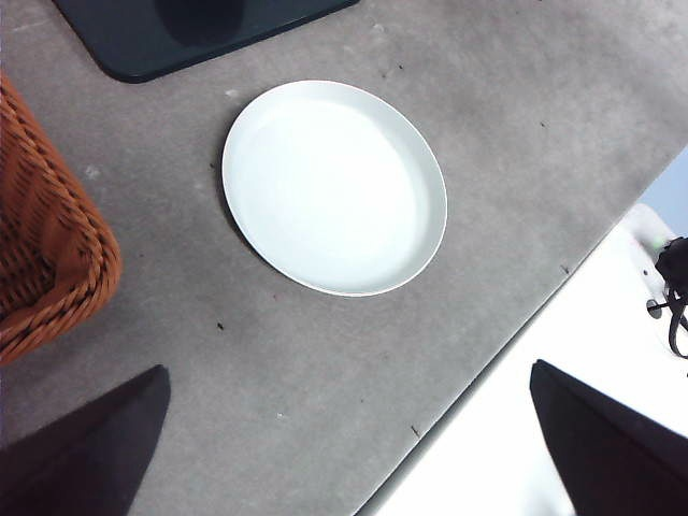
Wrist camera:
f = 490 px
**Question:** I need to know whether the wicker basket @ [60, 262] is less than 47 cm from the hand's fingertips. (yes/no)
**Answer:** yes

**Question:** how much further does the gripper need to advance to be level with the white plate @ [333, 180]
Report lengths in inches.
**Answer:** Approximately 11.6 in.

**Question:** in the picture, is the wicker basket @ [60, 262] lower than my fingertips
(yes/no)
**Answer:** No.

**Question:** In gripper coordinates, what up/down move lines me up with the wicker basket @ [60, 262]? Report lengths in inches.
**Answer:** It's 1.3 in down.

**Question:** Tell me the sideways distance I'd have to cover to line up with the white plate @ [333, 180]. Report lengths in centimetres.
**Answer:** It comes to 1.6 cm to the left.

